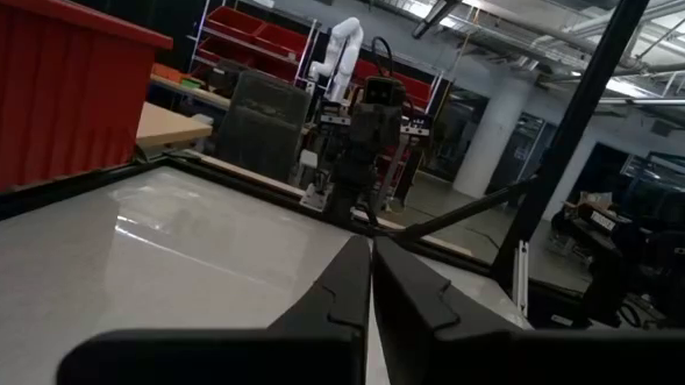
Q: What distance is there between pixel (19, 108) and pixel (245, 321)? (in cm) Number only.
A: 31.5
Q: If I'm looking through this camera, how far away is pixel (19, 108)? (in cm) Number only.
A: 37.7
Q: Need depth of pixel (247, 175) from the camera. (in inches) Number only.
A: 33.5
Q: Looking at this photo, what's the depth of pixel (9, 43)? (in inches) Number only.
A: 13.4
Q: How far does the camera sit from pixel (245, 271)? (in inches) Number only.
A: 19.0
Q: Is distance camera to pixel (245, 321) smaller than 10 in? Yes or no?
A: No
